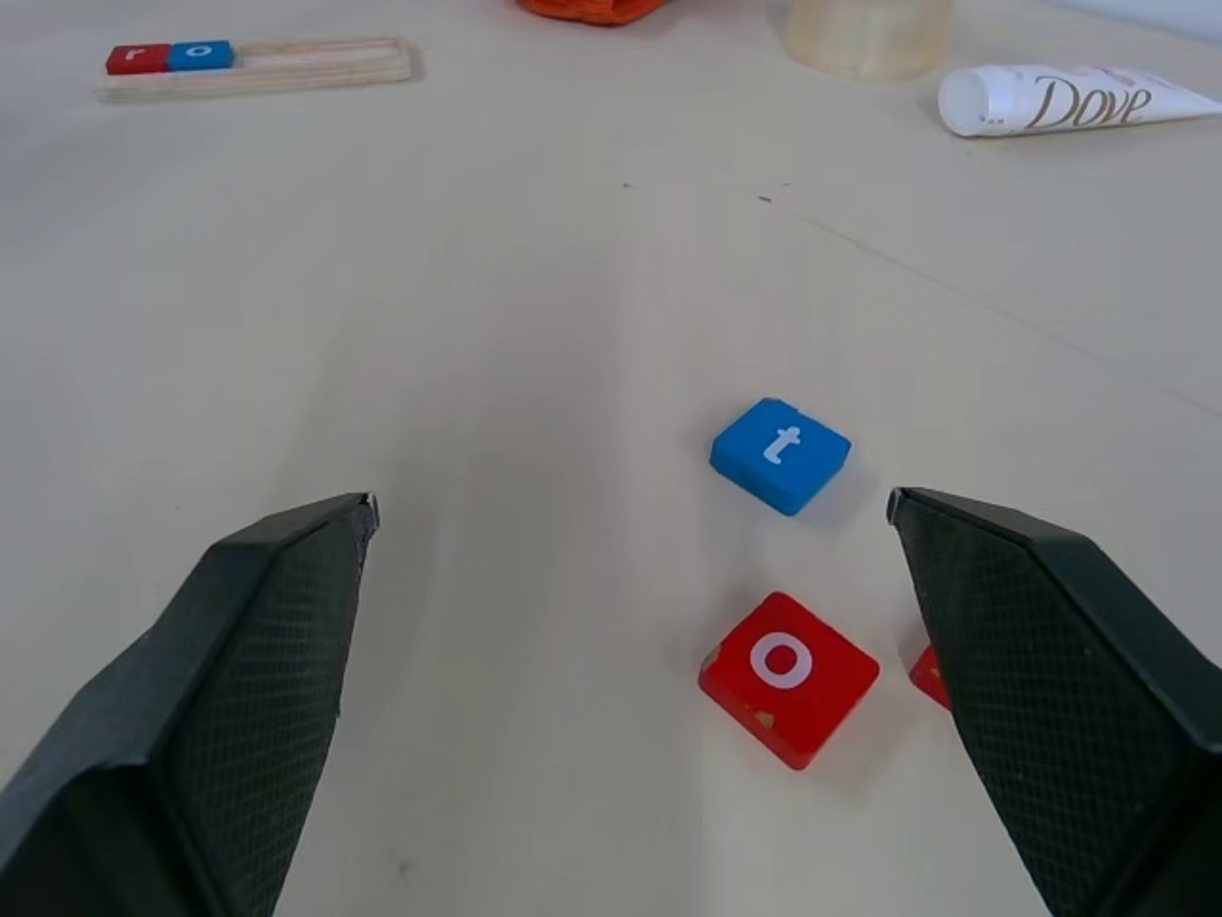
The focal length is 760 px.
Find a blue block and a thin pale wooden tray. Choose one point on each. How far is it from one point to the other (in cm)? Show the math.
Blue block: pixel (778, 453), depth ≈ 21.3 cm
Thin pale wooden tray: pixel (358, 62), depth ≈ 40.8 cm
Gap in the image plane ≈ 28.2 cm
Depth gap = 40.8 − 21.3 = 19.5 cm
Straight-line distance = √(gap in the image plane² + depth gap²) = √(28.2² + 19.5²) = 34.3 cm
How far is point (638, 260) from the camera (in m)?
0.292
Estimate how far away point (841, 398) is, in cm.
24.3
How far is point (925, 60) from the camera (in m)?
0.424
